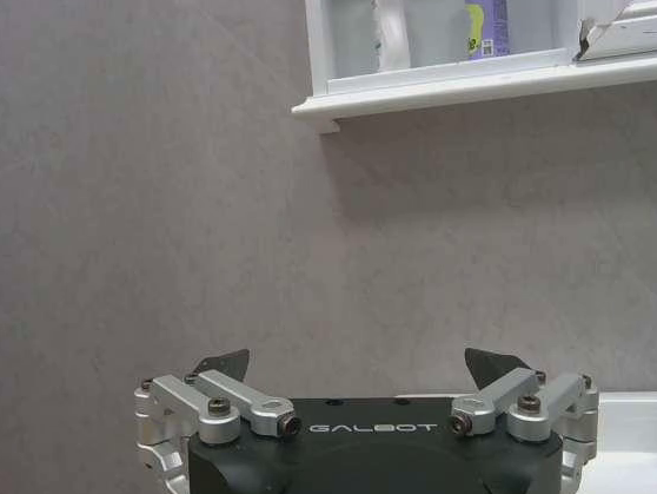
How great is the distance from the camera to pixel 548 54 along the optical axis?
1.538ft

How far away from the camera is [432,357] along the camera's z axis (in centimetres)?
62.6

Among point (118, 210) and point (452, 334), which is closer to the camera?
point (452, 334)

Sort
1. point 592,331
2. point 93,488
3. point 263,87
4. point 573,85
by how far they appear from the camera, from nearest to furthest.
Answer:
point 573,85 < point 592,331 < point 263,87 < point 93,488

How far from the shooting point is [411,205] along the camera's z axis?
0.612 metres

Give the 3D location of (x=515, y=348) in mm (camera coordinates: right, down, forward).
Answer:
(246, 134, 604)

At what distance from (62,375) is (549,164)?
31.24 inches

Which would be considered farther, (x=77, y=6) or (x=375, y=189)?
(x=77, y=6)

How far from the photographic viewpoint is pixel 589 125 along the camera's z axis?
0.560 metres

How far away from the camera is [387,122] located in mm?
608

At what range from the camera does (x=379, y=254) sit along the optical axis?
62.7 cm

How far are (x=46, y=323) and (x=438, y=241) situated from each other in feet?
2.070

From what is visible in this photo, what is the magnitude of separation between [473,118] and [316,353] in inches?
15.00

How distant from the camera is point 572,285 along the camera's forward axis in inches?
22.87

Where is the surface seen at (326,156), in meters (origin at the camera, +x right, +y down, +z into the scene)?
(-0.002, -0.123, 0.629)

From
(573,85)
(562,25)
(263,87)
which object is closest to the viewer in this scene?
(573,85)

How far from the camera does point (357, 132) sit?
0.617m

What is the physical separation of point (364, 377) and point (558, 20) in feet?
1.663

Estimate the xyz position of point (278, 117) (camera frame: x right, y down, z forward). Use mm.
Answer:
(-69, -178, 638)

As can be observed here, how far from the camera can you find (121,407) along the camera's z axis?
28.82 inches

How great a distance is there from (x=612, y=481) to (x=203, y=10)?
0.790m

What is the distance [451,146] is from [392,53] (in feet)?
0.473

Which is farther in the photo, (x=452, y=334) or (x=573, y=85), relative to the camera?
(x=452, y=334)
